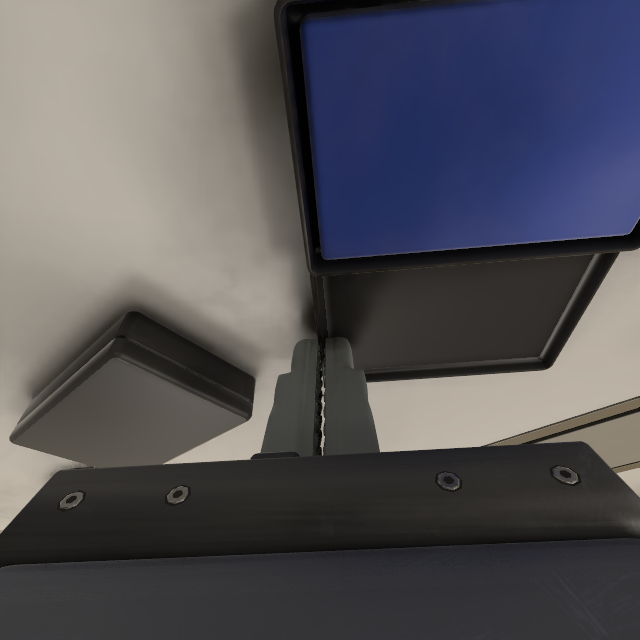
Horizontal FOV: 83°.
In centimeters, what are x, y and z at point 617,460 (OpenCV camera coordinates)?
(23.5, 11.1, 28.4)

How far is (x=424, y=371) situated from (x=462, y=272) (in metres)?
0.059

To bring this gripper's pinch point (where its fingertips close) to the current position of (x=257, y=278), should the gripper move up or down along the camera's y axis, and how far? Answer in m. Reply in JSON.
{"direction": "up", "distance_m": 0.034}

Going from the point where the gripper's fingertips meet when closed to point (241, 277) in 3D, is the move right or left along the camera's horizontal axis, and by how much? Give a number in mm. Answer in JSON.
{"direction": "left", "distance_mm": 33}

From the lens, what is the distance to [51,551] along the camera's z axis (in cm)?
5.9

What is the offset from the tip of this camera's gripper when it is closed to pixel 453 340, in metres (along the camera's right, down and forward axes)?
(0.060, -0.008, 0.002)

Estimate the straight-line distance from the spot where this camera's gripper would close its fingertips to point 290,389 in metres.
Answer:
0.044

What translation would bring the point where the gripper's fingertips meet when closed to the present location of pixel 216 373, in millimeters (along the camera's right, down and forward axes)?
(-50, 8, 6)

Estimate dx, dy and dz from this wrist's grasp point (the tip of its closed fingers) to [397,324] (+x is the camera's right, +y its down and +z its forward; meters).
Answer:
(0.032, -0.015, -0.006)

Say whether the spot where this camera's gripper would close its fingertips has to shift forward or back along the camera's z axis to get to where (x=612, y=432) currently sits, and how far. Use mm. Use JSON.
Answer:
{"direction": "forward", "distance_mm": 85}

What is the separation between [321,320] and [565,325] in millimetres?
106

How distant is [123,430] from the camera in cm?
17.8

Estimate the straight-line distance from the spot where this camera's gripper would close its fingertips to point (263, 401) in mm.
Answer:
64

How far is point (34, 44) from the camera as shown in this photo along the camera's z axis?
8.8cm

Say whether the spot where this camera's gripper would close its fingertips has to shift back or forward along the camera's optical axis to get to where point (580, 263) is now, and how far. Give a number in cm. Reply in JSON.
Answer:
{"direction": "back", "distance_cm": 2.7}

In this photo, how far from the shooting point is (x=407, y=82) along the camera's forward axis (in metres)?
0.083

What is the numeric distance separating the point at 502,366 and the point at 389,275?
8.3 cm

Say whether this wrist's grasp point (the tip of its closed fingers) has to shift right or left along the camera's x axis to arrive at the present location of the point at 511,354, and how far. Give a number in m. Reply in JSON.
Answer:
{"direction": "right", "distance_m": 0.091}

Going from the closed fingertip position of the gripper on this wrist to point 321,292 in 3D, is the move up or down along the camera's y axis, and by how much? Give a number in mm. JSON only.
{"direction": "up", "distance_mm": 28}

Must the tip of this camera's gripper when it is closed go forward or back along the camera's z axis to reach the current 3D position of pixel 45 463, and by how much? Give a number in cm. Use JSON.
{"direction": "forward", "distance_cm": 9.8}
